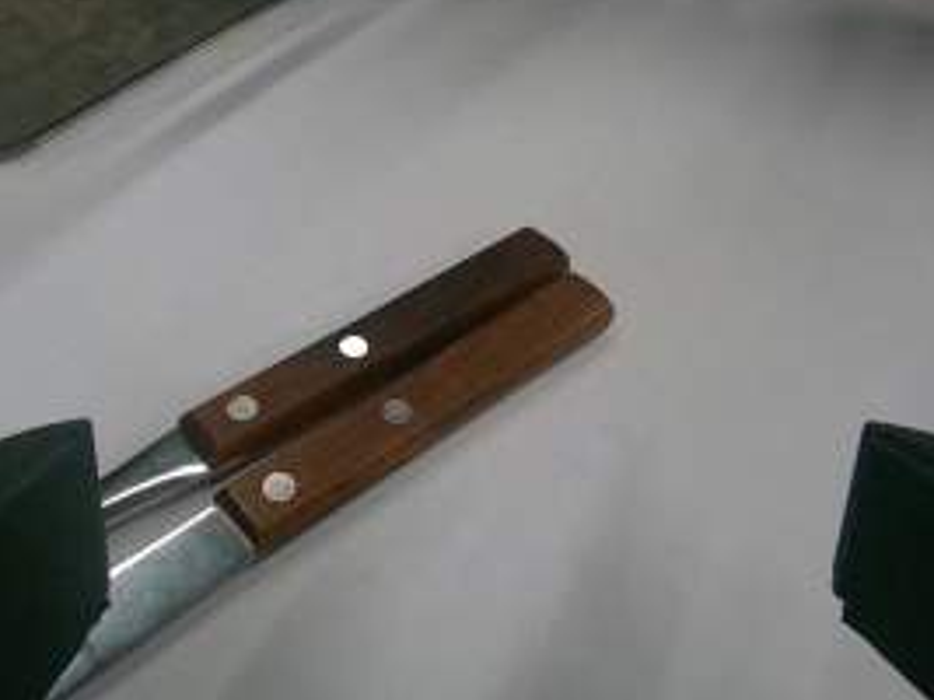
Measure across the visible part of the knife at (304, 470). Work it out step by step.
Actual size ≈ 1.3 cm
Endpoints: (288, 447), (329, 508)
Apparent size = √((329 − 288)² + (508 − 447)²) = 73 px
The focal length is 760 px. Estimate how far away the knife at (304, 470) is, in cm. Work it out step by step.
Distance = focal length × actual size / apparent size = 760 × 1.3 / 73 = 13.5 cm
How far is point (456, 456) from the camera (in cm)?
15.4
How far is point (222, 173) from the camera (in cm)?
20.2
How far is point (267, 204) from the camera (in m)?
0.196
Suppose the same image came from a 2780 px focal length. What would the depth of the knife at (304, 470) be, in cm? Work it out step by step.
Distance = focal length × actual size / apparent size = 2780 × 1.3 / 73 = 49.5 cm
